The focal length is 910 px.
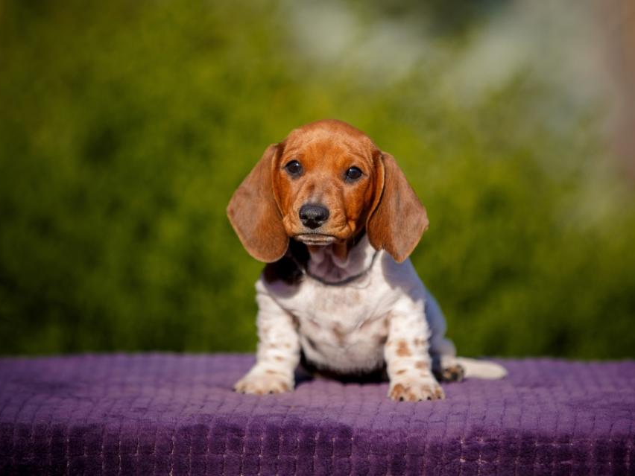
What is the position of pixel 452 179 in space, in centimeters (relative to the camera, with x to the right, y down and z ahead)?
(96, -42, 653)

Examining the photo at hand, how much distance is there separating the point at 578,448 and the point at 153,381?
2007mm

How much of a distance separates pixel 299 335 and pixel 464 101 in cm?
358

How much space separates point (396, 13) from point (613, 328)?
4.45m

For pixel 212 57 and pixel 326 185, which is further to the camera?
pixel 212 57

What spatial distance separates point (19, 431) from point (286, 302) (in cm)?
117

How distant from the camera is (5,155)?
259 inches

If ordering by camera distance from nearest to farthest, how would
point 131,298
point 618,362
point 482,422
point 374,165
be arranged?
point 482,422 < point 374,165 < point 618,362 < point 131,298

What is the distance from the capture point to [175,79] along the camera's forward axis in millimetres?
6789

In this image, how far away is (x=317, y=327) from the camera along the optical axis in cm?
375

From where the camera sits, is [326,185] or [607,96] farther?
[607,96]

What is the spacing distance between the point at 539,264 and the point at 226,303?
223cm

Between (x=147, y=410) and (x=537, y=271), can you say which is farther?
(x=537, y=271)

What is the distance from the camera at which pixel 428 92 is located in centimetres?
692

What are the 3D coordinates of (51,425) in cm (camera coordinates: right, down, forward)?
(-90, 64, 310)

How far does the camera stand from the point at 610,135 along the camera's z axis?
297 inches

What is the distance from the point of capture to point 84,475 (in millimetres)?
3053

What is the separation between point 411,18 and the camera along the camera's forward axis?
9524 millimetres

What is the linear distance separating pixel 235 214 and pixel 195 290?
280 cm

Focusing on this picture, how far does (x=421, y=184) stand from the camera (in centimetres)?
647

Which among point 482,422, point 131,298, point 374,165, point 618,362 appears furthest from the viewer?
point 131,298

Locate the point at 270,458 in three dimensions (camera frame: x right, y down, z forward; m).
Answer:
(-0.15, 0.73, 3.02)

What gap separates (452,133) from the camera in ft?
22.5
